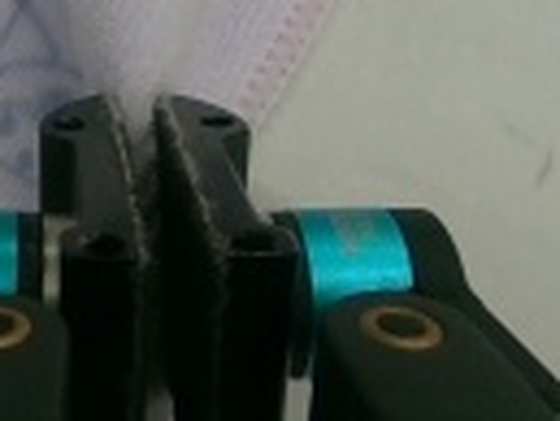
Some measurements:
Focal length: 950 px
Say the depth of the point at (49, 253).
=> 8.0 cm.
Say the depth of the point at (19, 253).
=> 7.8 cm.
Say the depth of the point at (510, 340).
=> 8.0 cm.
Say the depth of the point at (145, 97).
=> 10.7 cm.
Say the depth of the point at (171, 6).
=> 11.7 cm.
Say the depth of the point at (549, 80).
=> 13.3 cm.
